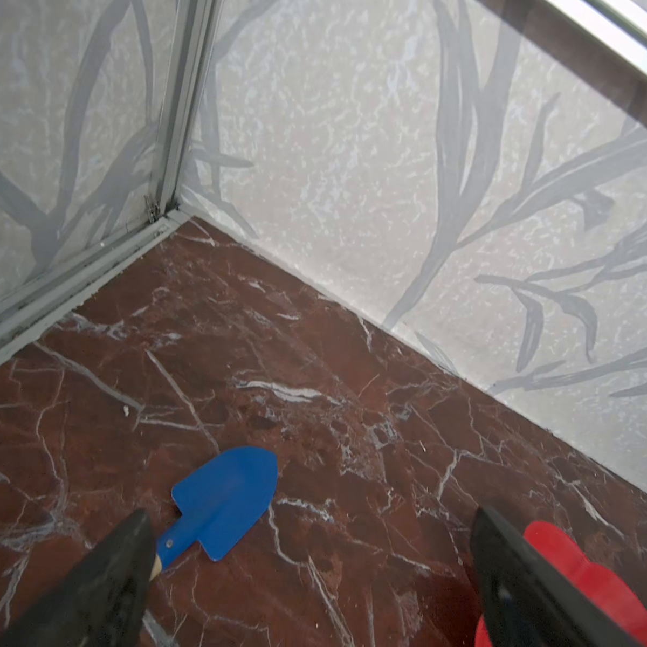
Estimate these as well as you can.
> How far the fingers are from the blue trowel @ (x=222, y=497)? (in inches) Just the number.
8.9
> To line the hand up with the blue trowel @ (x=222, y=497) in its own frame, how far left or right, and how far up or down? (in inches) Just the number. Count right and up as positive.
(-2.7, -6.3)
